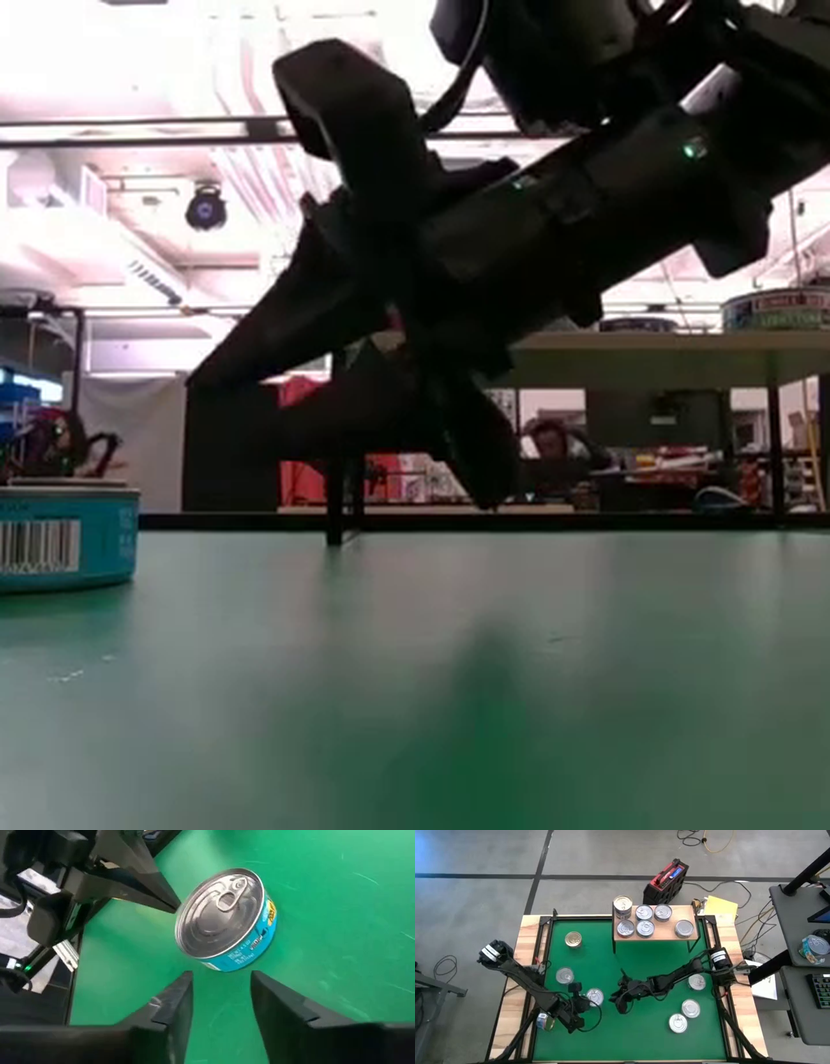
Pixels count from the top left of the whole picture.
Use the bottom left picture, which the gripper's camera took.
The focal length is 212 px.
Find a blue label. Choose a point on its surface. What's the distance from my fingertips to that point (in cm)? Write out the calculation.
Where the fingertips would meet: at (227, 981), depth ≈ 10.9 cm
Blue label: at (249, 951), depth ≈ 15.5 cm
Ahead = object depth - fingertip depth = 15.5 - 10.9 = 4.6 cm
Right of the fingertips ≈ 2.1 cm
Down from the fingertips ≈ -1.4 cm
Distance = sqrt(ahead^2 + right^2 + down^2) = sqrt(4.6^2 + 2.1^2 + (-1.4)^2) = 5.2 cm
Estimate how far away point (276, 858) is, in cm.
20.8
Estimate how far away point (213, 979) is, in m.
0.186
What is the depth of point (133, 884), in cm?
17.7
